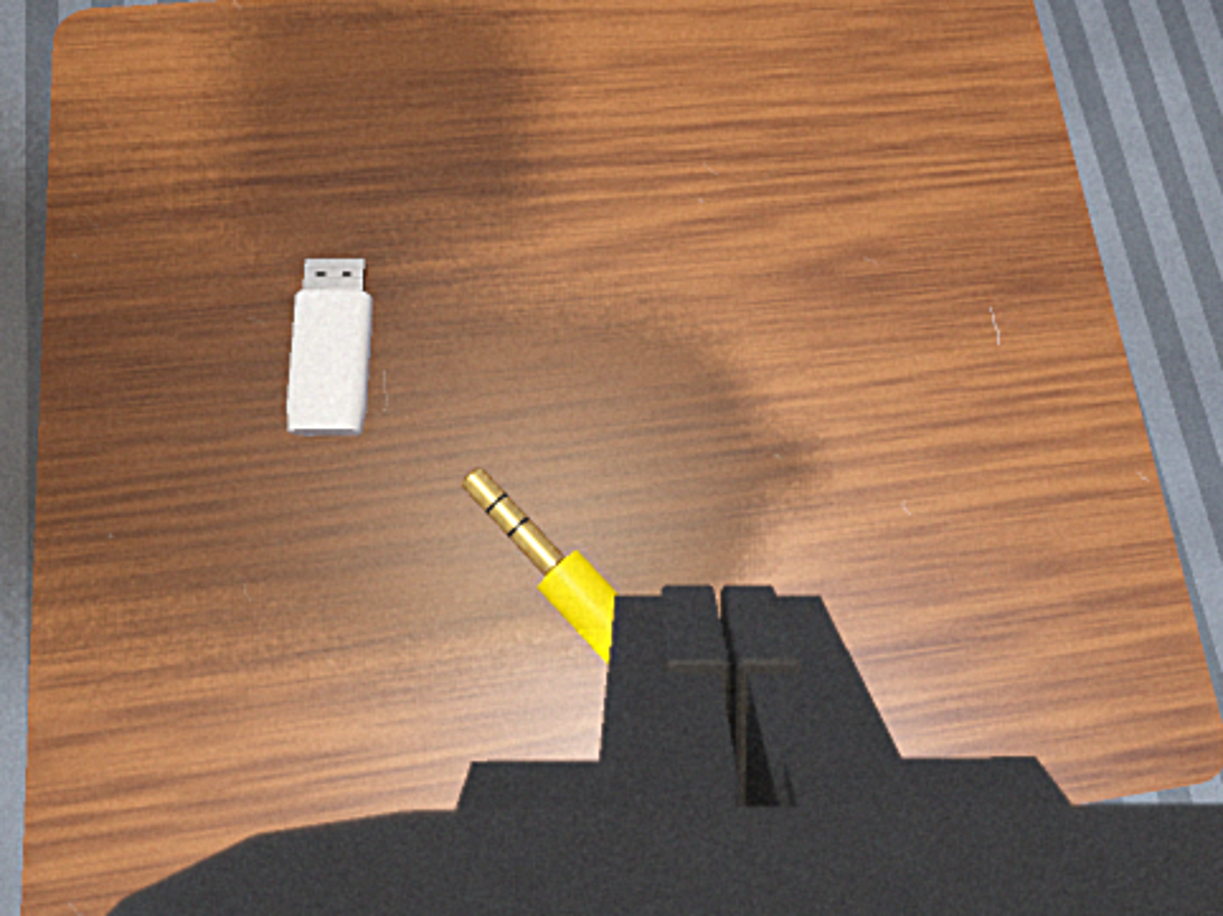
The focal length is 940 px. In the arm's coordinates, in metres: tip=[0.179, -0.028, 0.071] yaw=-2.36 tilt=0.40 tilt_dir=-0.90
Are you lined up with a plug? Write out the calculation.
Plug: at (564, 574)
Where the gripper would land: (672, 647)
Gap right in the image ≈ -0.025 m
Gap up in the image ≈ 0.016 m
Image right, in the arm's axes = (cos(yaw), sin(yaw)) = (cos(-2.36), sin(-2.36)) = (-0.710, -0.704)
Image up, in the arm's axes = (-sin(yaw), cos(yaw)) = (0.704, -0.710)
Move = gap right · image right + gap up · image up = -0.025 · (-0.710, -0.704) + 0.016 · (0.704, -0.710) = (0.029, 0.006) m
Target = tip + move = (0.179, -0.028) + (0.029, 0.006) = (0.208, -0.022) m
Distance to move = √(0.029² + 0.006²) = 0.030 m
Lined up (within 0.02 m)? 0.030 ≥ 0.02, so no
